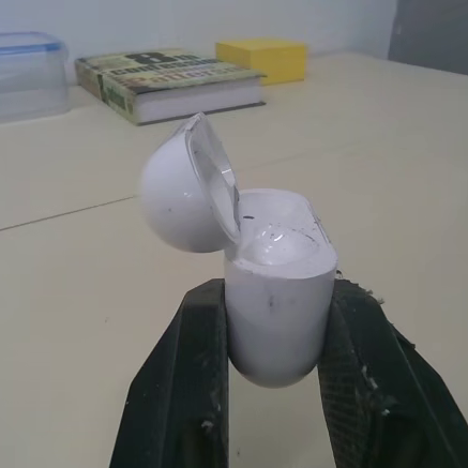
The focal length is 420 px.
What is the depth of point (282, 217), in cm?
8.4
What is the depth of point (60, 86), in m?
0.45
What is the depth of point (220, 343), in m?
0.07
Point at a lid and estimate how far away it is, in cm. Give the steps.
Location: (189, 190)
Edge pixels: (170, 138), (208, 250)
Size in the image = sqrt((208 - 170)**2 + (250 - 138)**2) = 118 px
Physical size ~ 2.1 cm
Distance = focal length * physical size / size in the image = 420 * 2.1 / 118 = 7.5 cm
